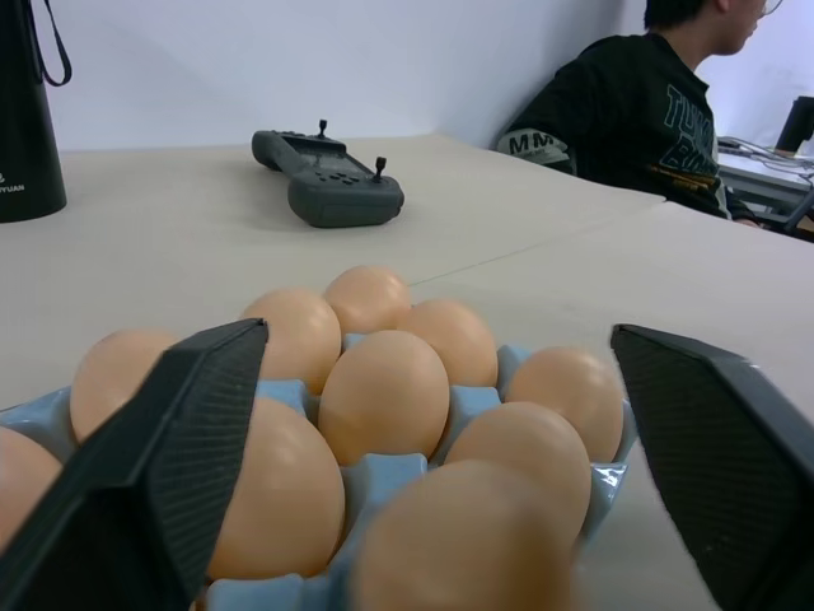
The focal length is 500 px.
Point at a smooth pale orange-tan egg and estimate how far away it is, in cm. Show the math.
Location: (386, 397)
Endpoints: (321, 402), (447, 389)
Apparent span = sqrt((447 - 321)^2 + (402 - 389)^2) = 127 px
Physical span: about 4.0 cm
Distance = focal length * physical span / apparent span = 500 * 4.0 / 127 = 15.7 cm
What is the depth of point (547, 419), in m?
0.15
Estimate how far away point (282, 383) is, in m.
0.16
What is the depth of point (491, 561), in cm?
9.7
